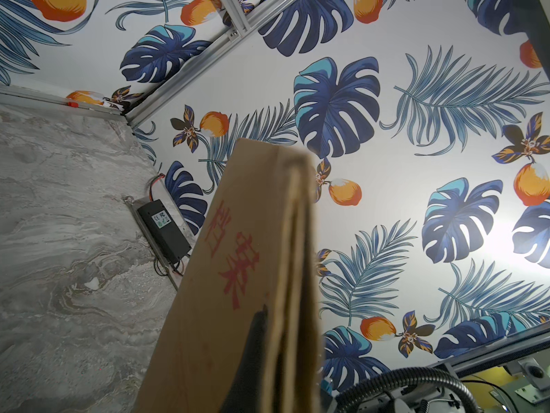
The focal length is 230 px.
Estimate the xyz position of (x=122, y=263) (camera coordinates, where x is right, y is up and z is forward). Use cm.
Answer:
(-27.9, -9.6, 42.3)

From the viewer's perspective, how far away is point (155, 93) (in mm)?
646

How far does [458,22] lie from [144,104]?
0.827 m

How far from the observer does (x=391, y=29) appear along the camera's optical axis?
1.795ft

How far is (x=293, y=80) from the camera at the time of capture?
60.4 cm

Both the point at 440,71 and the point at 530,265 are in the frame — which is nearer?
the point at 440,71

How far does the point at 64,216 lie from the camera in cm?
36.7

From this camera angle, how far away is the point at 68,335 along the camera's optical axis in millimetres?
310

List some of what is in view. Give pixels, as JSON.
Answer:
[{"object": "bag", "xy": [289, 250]}]

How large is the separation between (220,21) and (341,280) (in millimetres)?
717

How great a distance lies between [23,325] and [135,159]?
0.392 metres

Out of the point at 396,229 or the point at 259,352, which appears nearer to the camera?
the point at 259,352

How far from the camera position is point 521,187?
566 mm

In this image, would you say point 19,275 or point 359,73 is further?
point 359,73

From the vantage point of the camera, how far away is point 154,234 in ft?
1.660

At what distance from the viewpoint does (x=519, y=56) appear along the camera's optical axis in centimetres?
51.6

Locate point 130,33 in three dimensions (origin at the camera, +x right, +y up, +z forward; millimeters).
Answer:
(-286, 319, 437)

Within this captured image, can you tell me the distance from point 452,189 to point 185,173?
0.735 meters
